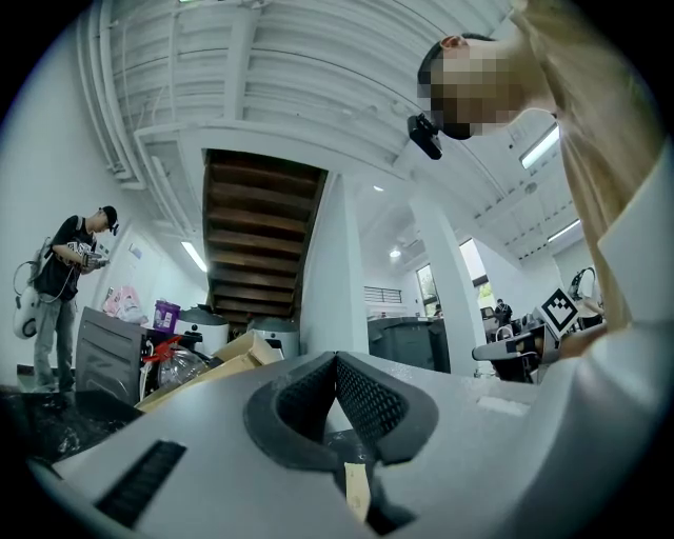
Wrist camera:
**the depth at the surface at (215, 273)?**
1.882 metres

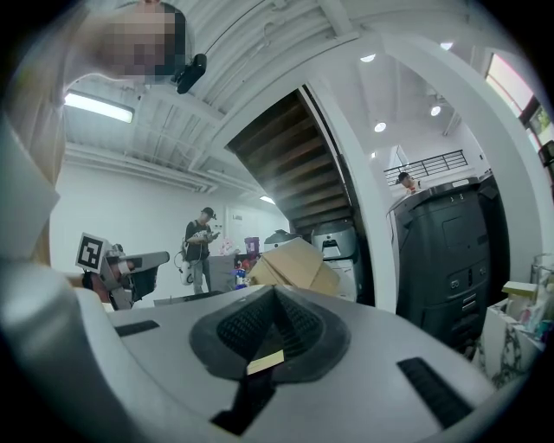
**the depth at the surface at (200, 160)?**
1.908 metres

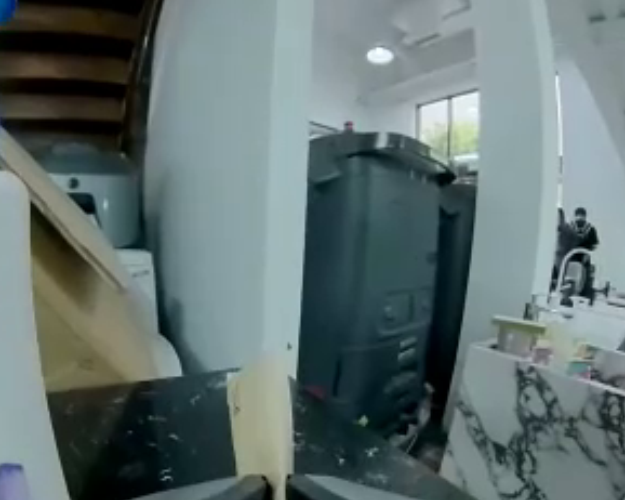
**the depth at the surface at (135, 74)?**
1.641 metres

